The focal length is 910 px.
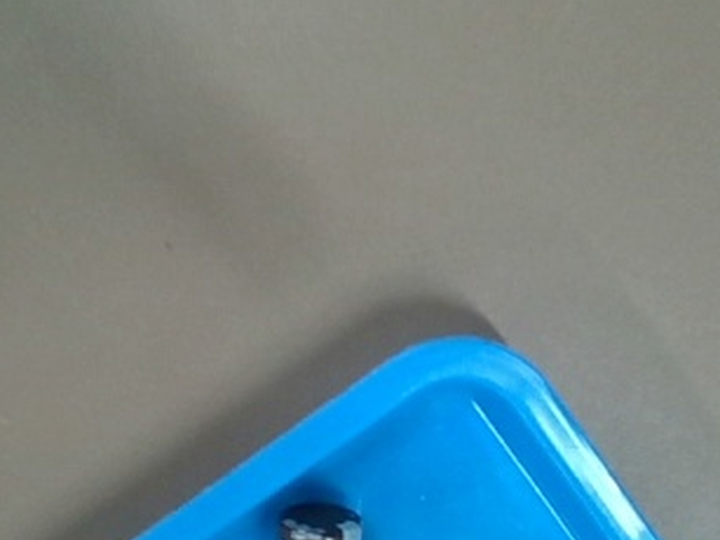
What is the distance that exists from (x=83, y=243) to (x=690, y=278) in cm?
21.5

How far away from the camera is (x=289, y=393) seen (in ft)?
1.071

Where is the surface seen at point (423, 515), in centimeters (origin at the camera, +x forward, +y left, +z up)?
(33.0, -2.3, -9.0)

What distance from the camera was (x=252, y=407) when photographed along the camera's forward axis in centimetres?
32.7

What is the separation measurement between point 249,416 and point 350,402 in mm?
52

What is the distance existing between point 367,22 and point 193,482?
6.86 inches

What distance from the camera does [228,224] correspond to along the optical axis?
31.9 cm

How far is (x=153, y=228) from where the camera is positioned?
31.9 cm

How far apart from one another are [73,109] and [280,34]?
0.076m

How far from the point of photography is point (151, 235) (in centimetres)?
32.0

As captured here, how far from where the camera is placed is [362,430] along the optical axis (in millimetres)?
294

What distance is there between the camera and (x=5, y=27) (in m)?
0.311

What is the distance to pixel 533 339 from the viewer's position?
1.068 ft

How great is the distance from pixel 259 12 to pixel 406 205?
8.2 centimetres

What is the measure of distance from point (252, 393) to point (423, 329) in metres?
0.066

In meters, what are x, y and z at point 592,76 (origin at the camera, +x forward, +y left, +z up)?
(0.316, -0.079, 0.065)

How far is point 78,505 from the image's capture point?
0.330 metres

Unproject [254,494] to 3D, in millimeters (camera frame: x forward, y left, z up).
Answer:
(295, 35, -74)
